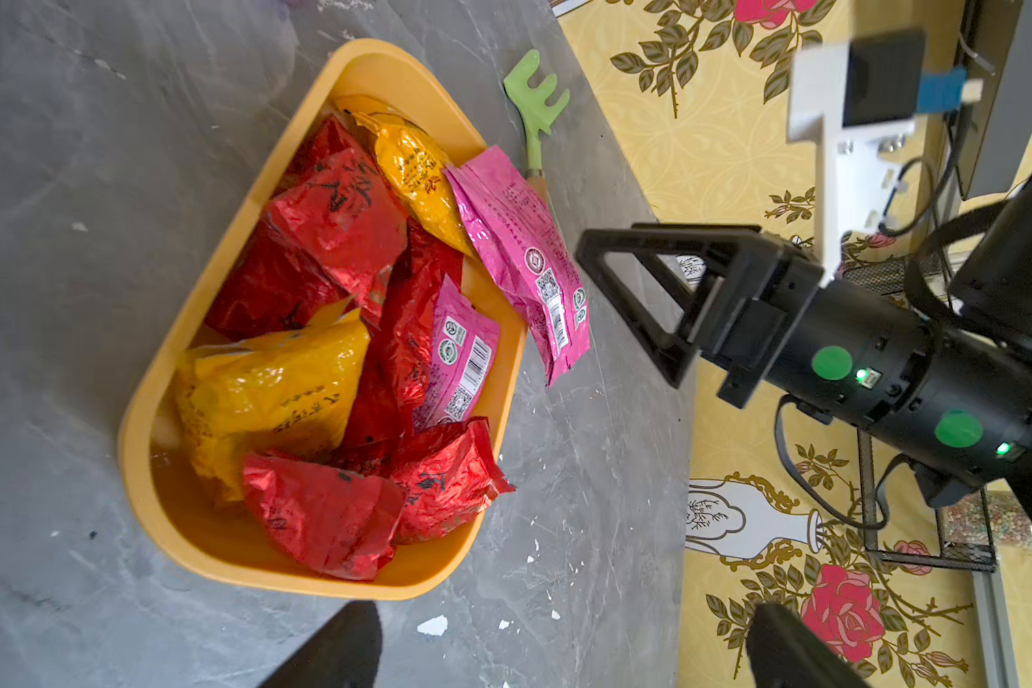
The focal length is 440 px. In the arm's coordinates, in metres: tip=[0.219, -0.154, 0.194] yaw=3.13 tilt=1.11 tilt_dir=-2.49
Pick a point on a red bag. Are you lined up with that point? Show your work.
Red bag: at (326, 512)
Where the gripper would land if it went straight down: (271, 548)
Gap right in the picture ≈ 0.008 m
Gap up in the picture ≈ 0.013 m
Picture right, in the arm's axes = (cos(yaw), sin(yaw)) = (cos(3.13), sin(3.13)) = (-1.000, 0.012)
Picture up, in the arm's axes = (-sin(yaw), cos(yaw)) = (-0.012, -1.000)
Move = gap right × picture right + gap up × picture up = 0.008 × (-1.000, 0.012) + 0.013 × (-0.012, -1.000) = (-0.008, -0.013) m
Goal = tip + move = (0.219, -0.154) + (-0.008, -0.013) = (0.211, -0.167) m
Distance to move = √((-0.008)² + (-0.013)²) = 0.015 m
Lined up (within 0.02 m)? 0.015 < 0.02, so yes
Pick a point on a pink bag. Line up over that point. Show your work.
Pink bag: at (504, 213)
Where the gripper would land if it went straight down: (271, 548)
Gap right in the picture ≈ 0.101 m
Gap up in the picture ≈ 0.156 m
Picture right, in the arm's axes = (cos(yaw), sin(yaw)) = (cos(3.13), sin(3.13)) = (-1.000, 0.012)
Picture up, in the arm's axes = (-sin(yaw), cos(yaw)) = (-0.012, -1.000)
Move = gap right × picture right + gap up × picture up = 0.101 × (-1.000, 0.012) + 0.156 × (-0.012, -1.000) = (-0.103, -0.155) m
Goal = tip + move = (0.219, -0.154) + (-0.103, -0.155) = (0.116, -0.309) m
Distance to move = √((-0.103)² + (-0.155)²) = 0.186 m
Already lined up (within 0.02 m)? 0.186 ≥ 0.02, so no
